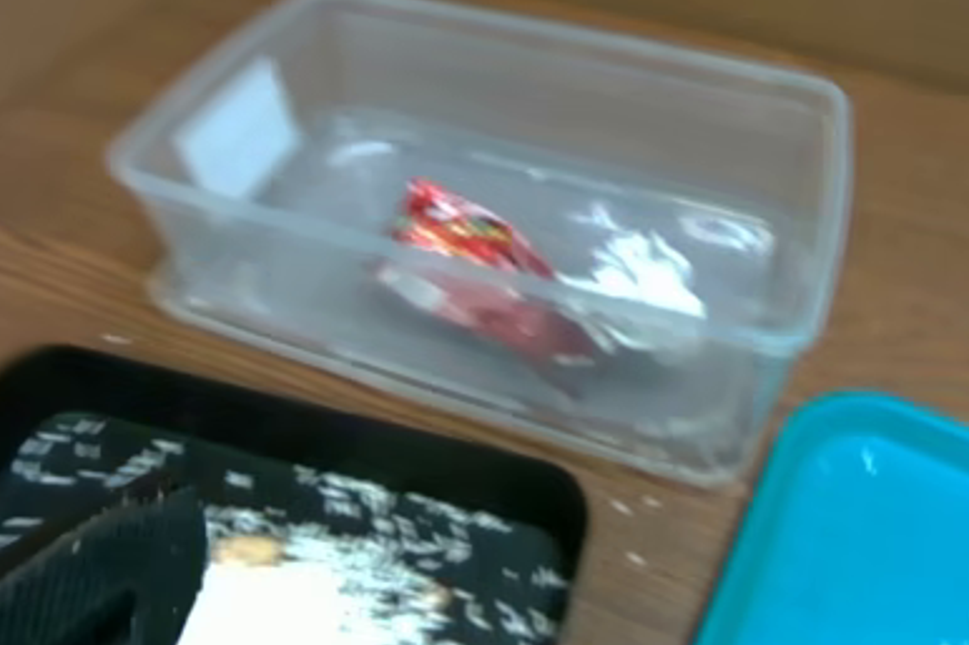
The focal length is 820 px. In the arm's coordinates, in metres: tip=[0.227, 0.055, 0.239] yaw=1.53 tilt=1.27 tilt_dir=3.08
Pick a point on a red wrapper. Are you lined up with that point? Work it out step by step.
Red wrapper: pixel (450, 227)
Where the gripper would land if lowered vertically: below the image
Gap right in the image ≈ -0.064 m
Gap up in the image ≈ 0.268 m
Image right, in the arm's axes = (cos(yaw), sin(yaw)) = (cos(1.53), sin(1.53)) = (0.041, 0.999)
Image up, in the arm's axes = (-sin(yaw), cos(yaw)) = (-0.999, 0.041)
Move = gap right · image right + gap up · image up = -0.064 · (0.041, 0.999) + 0.268 · (-0.999, 0.041) = (-0.270, -0.053) m
New position = tip + move = (0.227, 0.055) + (-0.270, -0.053) = (-0.043, 0.002) m
Length of the move = √((-0.270)² + (-0.053)²) = 0.275 m
Lined up (within 0.02 m)? 0.275 ≥ 0.02, so no
